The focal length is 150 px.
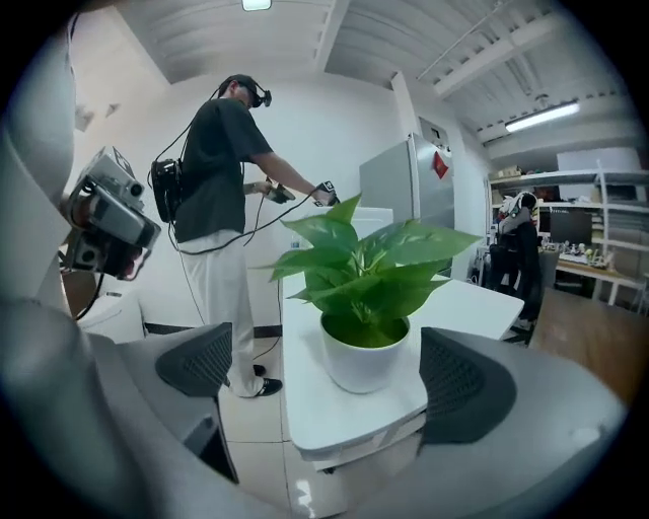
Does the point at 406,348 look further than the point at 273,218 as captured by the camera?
No

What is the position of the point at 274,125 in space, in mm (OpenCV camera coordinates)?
(-398, -1103, 1033)

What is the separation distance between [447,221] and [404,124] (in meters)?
1.229

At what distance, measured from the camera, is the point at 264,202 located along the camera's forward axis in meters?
1.108

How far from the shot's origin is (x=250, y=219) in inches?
43.27

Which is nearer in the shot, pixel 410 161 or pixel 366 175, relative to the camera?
pixel 410 161

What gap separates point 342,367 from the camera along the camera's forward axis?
0.129 meters

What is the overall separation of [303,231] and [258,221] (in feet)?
3.595

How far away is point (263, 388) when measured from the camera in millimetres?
707

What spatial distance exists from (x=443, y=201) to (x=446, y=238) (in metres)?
1.059

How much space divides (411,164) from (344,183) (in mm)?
592

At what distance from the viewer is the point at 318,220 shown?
15.4 cm

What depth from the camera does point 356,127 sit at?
1.177 metres

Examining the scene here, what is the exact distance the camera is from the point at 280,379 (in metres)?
0.855

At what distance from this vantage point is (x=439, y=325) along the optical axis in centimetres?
23.1

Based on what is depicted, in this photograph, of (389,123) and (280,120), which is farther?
(389,123)

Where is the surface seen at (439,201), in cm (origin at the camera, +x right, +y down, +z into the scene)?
(74.3, -34.5, 79.9)

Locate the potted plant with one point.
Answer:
(363,345)
